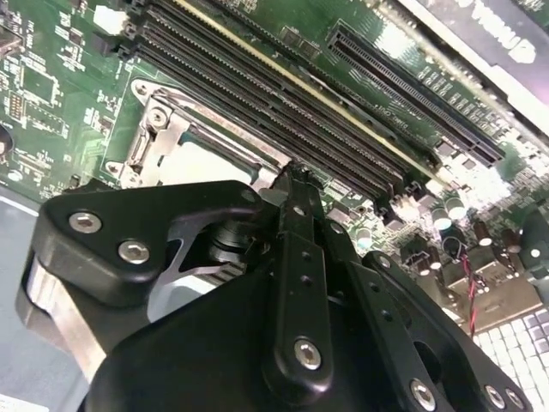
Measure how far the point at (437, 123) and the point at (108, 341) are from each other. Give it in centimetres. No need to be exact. 14cm
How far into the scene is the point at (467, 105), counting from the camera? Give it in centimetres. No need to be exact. 14cm
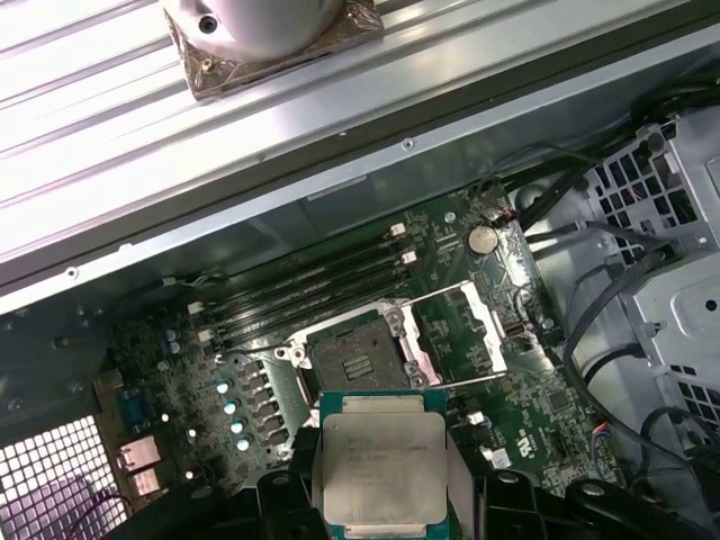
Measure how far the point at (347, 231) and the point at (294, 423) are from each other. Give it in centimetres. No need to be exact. 14cm
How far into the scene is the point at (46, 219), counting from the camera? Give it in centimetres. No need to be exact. 34cm
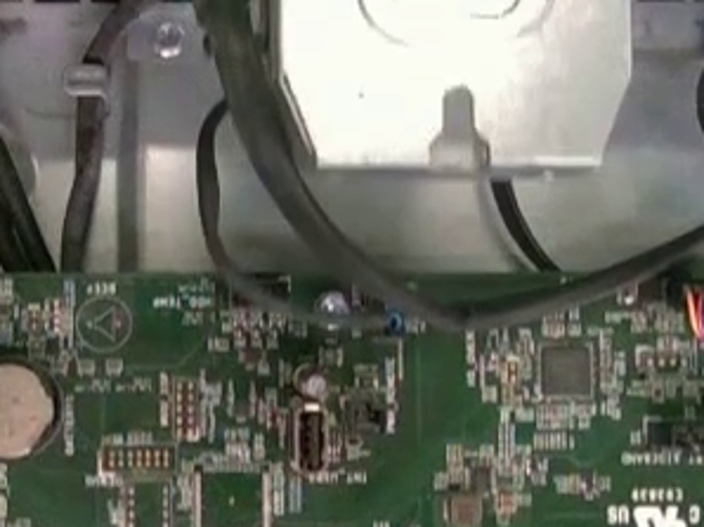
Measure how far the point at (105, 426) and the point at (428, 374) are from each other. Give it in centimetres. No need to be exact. 7cm
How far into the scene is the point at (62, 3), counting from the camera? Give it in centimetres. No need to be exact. 21cm
